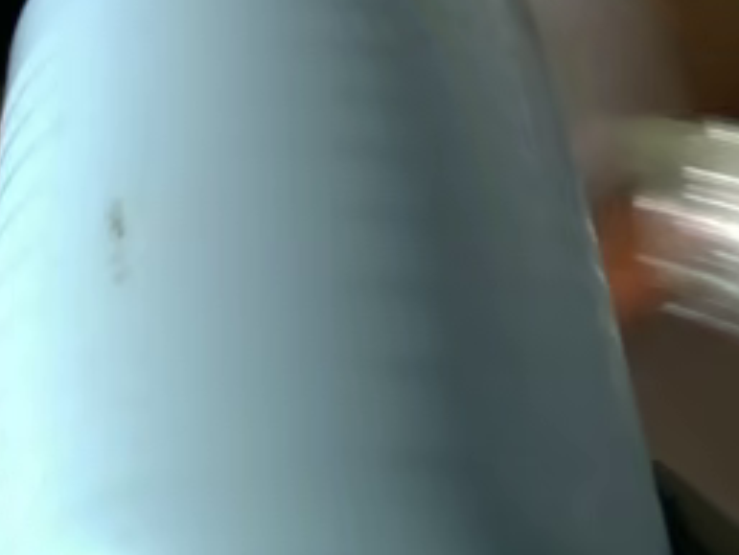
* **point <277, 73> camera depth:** 3.4 inches
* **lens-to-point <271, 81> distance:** 3.4 inches
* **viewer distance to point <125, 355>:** 3.0 inches
